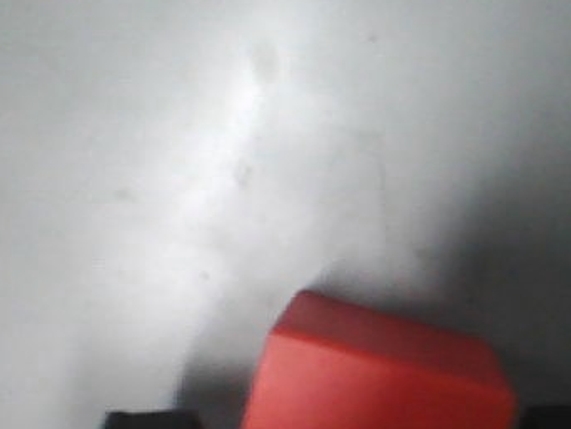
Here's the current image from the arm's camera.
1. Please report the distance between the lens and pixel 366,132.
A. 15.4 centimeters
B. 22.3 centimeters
A. 15.4 centimeters
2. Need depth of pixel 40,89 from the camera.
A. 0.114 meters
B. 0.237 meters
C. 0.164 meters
C. 0.164 meters
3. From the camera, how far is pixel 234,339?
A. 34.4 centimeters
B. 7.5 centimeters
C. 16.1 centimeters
C. 16.1 centimeters
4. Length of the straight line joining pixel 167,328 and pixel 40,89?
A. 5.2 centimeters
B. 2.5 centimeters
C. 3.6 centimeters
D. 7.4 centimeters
A. 5.2 centimeters
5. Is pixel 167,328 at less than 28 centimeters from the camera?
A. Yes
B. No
A. Yes
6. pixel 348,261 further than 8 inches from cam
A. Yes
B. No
B. No
